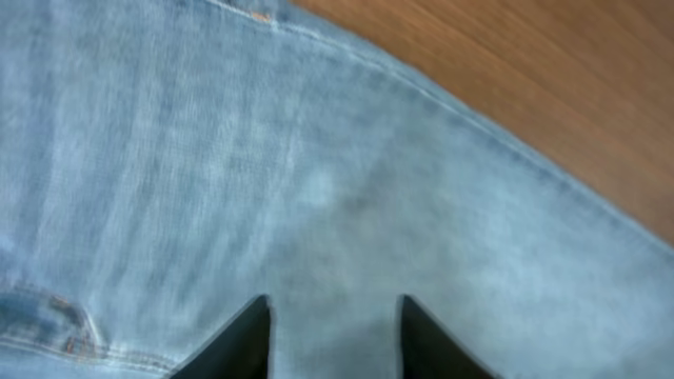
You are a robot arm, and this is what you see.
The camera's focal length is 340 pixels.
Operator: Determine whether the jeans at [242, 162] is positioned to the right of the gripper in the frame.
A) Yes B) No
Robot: B) No
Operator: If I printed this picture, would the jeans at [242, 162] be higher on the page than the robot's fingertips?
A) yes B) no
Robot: A) yes
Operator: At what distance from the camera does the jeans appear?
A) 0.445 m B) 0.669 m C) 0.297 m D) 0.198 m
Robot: D) 0.198 m
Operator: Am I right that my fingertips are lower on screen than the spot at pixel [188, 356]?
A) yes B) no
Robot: B) no
